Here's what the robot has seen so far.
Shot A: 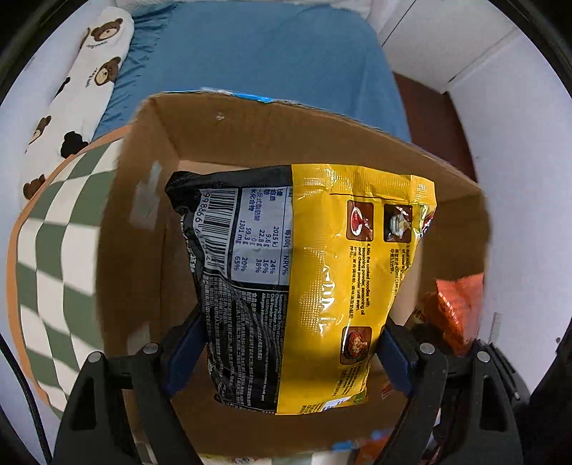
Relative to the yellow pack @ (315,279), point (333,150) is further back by 8.9 cm.
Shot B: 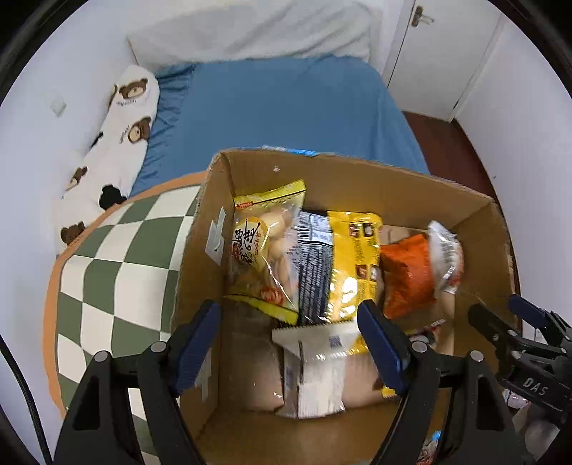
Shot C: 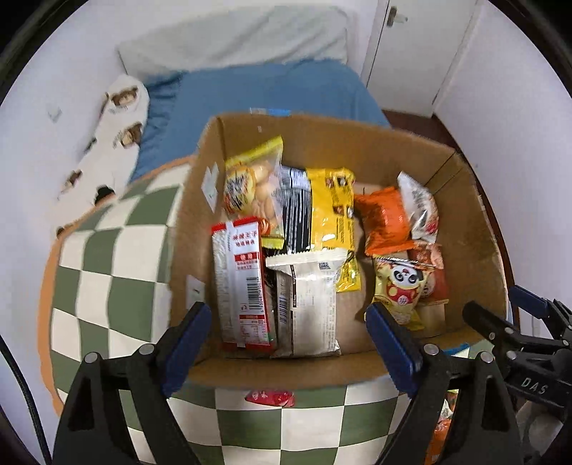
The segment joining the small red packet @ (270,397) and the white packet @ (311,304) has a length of 12.5 cm.
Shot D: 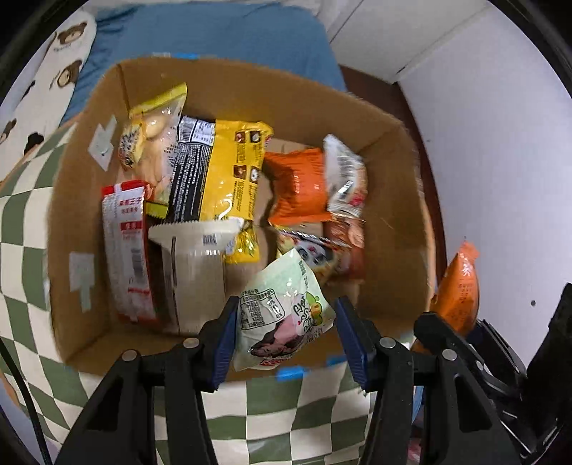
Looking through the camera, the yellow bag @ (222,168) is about 19.5 cm away.
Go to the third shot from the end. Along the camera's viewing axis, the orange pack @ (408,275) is 21.1 cm out.
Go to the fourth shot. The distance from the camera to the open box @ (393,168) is 24.8 cm.
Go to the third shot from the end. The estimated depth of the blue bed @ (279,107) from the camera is 79.9 cm.
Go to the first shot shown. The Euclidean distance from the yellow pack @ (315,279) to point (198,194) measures 5.7 cm.
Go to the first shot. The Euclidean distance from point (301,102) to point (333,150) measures 56.7 cm.
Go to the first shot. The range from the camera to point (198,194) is 8.3 cm.
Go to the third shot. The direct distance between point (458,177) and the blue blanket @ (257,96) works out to 97.1 cm.
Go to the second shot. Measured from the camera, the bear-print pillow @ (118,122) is 69.1 cm away.
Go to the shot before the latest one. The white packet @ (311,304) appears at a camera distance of 19.4 cm.
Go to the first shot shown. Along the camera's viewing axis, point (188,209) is 8.3 cm out.
